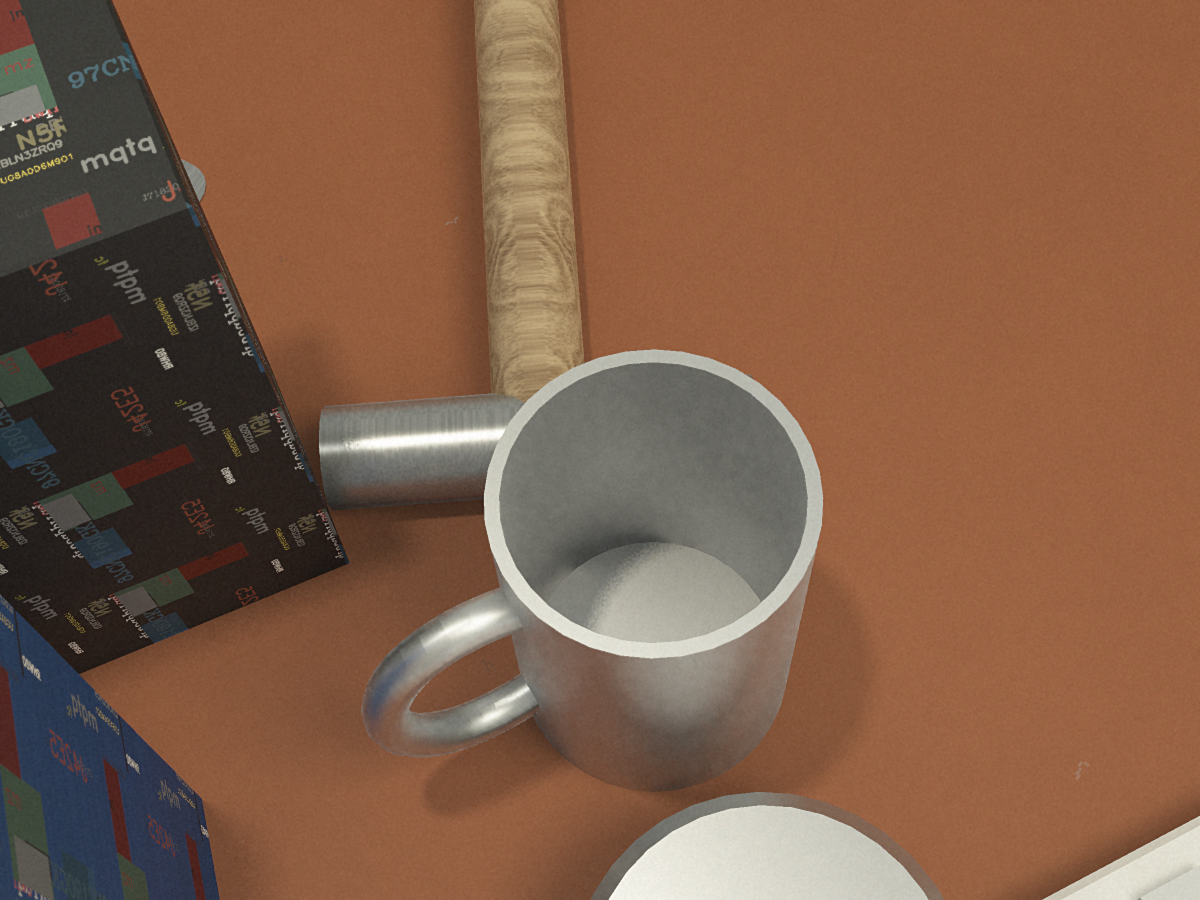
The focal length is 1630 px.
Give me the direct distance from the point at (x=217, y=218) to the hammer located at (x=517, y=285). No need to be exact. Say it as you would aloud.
ten centimetres

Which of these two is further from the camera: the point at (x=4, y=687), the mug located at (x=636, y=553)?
the mug located at (x=636, y=553)

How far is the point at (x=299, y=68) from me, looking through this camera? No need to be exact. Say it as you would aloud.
forty-nine centimetres

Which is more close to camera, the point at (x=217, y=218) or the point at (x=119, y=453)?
the point at (x=119, y=453)

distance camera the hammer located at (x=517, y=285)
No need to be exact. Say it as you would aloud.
forty-three centimetres

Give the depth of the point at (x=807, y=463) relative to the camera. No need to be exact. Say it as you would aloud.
thirty-two centimetres

